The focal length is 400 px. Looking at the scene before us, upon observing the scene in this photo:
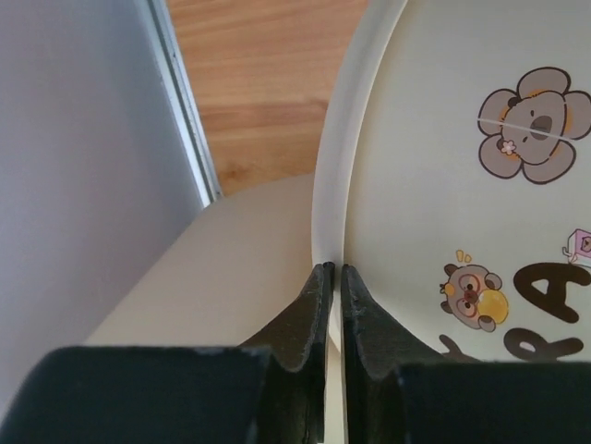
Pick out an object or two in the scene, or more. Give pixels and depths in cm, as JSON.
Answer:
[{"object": "printed wall", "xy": [541, 231], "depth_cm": 12.2}]

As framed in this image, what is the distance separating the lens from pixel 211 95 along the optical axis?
13.76 inches

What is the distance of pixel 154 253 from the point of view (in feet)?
1.22

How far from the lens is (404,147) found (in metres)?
0.13

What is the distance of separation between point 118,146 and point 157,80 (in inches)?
2.83

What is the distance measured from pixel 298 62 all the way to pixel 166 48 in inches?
4.52

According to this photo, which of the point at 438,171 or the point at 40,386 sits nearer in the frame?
the point at 40,386

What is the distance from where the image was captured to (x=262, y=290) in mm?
254

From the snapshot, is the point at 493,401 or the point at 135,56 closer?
the point at 493,401

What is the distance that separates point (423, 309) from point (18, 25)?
29.2 cm

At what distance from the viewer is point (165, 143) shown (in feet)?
1.24

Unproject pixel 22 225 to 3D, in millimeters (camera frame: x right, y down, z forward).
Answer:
(-169, 2, 267)

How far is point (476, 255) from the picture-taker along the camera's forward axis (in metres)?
0.13

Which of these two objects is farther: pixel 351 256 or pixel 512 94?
pixel 351 256

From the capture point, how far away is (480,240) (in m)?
0.13

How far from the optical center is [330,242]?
134mm

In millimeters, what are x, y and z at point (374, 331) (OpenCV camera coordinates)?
(17, 23, 84)

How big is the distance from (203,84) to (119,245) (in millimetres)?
149
